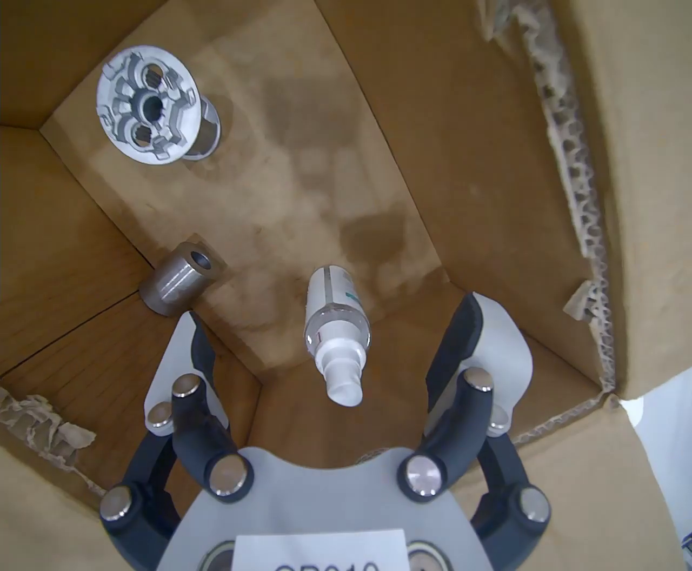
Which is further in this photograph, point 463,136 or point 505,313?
point 463,136

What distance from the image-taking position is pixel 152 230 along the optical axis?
0.689 feet

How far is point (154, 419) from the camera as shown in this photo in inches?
2.95

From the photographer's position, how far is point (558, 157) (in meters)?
0.071

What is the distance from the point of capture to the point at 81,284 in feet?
0.525

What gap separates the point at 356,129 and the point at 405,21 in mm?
102

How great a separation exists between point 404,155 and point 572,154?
0.125 meters

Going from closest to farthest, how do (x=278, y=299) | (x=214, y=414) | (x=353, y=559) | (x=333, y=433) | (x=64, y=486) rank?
(x=353, y=559), (x=214, y=414), (x=64, y=486), (x=333, y=433), (x=278, y=299)

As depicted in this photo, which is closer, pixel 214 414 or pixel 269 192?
pixel 214 414

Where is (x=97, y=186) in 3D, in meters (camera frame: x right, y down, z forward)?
(-0.189, -0.076, 0.194)

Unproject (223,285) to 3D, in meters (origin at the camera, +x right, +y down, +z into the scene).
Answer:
(-0.104, 0.002, 0.233)

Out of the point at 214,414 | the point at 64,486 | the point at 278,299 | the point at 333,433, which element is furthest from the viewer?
the point at 278,299

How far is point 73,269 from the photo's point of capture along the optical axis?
16.0 cm

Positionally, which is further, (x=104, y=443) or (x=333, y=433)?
(x=333, y=433)

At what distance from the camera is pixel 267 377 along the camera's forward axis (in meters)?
0.270

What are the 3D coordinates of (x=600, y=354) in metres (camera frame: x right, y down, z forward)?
(0.105, 0.029, 0.098)

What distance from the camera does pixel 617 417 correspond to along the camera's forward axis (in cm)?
10.1

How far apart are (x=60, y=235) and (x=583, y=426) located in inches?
12.18

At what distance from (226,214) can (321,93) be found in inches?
4.63

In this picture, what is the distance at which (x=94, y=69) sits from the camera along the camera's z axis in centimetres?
16.4

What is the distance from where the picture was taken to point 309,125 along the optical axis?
19.2 cm

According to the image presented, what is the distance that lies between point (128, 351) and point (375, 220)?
0.203 metres

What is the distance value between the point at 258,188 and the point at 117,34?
13.4 cm
